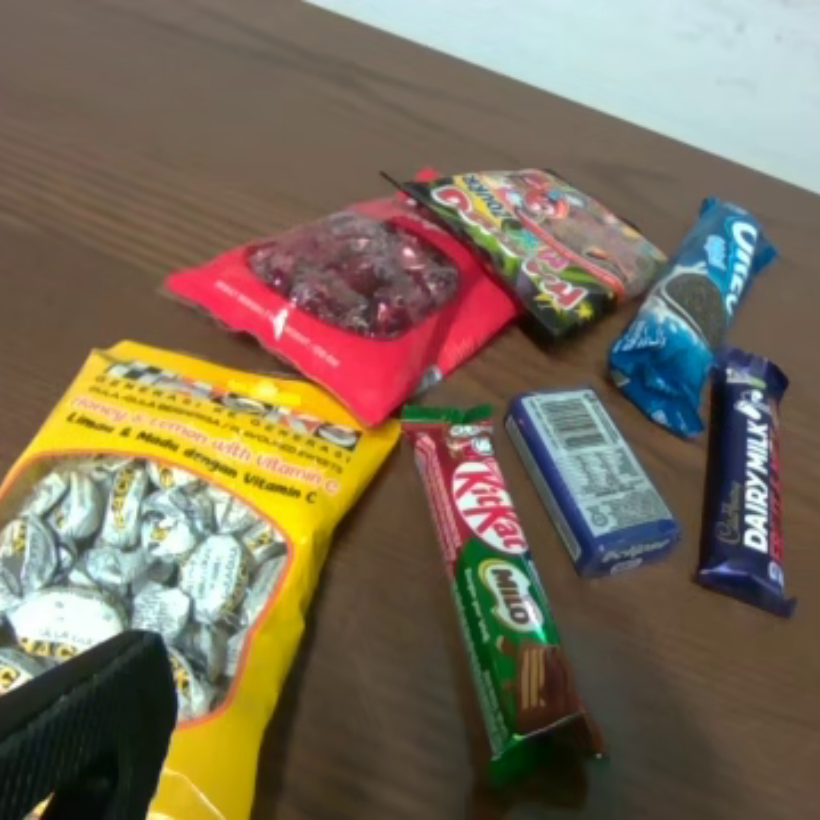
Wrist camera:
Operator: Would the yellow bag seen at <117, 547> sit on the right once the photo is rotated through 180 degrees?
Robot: yes
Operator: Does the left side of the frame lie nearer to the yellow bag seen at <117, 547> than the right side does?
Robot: yes
